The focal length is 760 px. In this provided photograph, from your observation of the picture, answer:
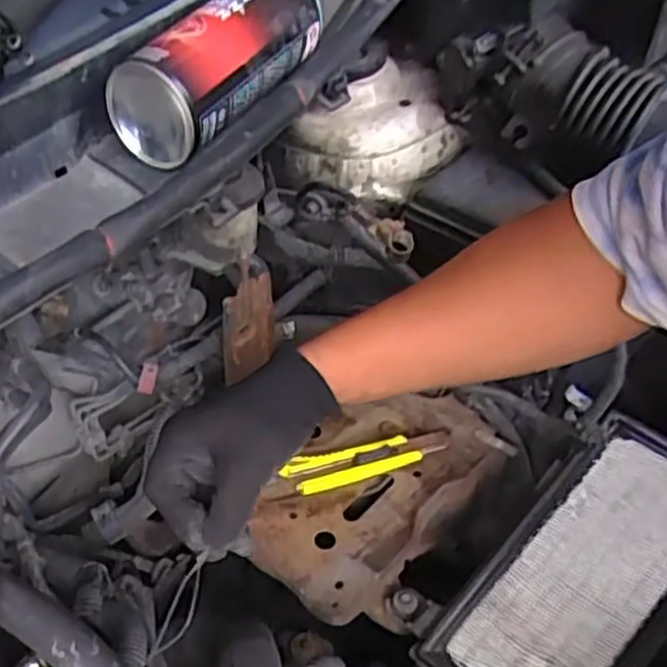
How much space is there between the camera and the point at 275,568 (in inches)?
23.99

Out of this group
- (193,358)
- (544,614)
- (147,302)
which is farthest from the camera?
(147,302)

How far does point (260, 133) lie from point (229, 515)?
0.238m

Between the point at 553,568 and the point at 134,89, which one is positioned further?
the point at 553,568

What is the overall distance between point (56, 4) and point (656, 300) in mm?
421

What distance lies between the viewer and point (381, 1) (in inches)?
24.50

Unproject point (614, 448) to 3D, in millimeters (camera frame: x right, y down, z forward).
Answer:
(221, 95, 635)

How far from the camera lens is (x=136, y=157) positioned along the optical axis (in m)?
0.491

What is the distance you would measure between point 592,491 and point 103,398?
1.425ft

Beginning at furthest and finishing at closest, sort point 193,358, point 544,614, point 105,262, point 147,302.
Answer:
point 147,302
point 193,358
point 544,614
point 105,262

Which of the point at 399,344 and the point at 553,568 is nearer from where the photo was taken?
the point at 399,344

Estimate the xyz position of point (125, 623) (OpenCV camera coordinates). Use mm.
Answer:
(-139, 196, 478)

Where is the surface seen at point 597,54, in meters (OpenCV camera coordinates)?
(0.189, -0.200, 0.631)

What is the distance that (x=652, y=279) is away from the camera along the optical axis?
1.406 ft

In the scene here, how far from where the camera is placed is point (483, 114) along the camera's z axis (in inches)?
29.81

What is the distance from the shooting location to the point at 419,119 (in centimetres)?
71.1

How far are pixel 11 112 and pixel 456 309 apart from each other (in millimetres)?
280

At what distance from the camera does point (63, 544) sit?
664 millimetres

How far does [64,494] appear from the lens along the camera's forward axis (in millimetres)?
824

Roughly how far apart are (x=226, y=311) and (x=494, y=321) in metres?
0.210

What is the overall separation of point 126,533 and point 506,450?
365mm

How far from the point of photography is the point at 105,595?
20.06 inches
